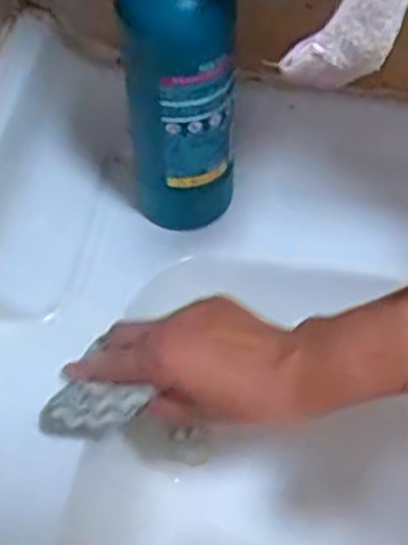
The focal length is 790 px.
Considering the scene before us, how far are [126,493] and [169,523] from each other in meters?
0.037

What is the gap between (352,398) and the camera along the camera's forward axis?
42.0 centimetres

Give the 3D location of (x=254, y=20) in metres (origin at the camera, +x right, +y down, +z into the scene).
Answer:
(0.037, -0.178, 0.578)

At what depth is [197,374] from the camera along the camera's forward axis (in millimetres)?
451

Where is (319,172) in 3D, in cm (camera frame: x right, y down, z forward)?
(8.6, -7.4, 59.1)

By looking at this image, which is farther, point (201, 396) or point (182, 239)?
point (182, 239)

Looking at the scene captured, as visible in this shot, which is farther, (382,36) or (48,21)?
(48,21)

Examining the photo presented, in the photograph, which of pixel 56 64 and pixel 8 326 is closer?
pixel 8 326

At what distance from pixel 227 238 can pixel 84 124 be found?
0.457ft

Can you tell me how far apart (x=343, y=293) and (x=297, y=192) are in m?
0.083

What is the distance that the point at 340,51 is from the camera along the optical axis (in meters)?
0.347

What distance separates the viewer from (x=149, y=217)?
1.929 feet

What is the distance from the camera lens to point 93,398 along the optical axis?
46.6 cm

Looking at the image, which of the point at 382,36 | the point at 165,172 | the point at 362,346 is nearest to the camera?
the point at 382,36

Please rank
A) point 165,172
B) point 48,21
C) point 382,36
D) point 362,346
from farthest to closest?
point 48,21, point 165,172, point 362,346, point 382,36

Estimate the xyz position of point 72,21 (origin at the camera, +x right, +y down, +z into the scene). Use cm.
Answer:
(-9.4, -18.0, 60.2)

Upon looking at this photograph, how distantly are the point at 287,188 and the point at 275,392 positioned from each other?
0.205m

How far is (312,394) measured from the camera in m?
0.425

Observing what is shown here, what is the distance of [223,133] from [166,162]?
0.041m

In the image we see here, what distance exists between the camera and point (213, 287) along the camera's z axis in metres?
0.568

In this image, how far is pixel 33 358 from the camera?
53.7 centimetres

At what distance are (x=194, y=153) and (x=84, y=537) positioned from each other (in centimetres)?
26.7

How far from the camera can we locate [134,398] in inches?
18.27
